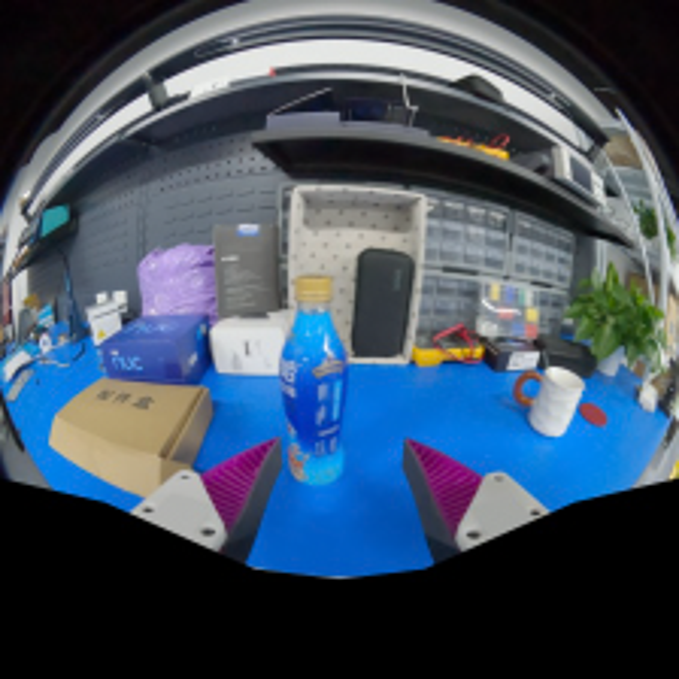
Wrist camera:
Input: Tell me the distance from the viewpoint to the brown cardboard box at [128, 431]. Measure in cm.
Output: 20.6 cm or so.
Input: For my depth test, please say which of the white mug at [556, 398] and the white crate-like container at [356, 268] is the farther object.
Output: The white crate-like container sits farther back.
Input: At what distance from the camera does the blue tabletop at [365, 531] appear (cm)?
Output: Close to 20.1 cm.
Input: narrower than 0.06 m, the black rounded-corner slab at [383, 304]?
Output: No
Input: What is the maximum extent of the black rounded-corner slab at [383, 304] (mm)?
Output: About 218 mm.
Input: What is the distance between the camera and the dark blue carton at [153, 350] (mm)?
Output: I'd estimate 360 mm.
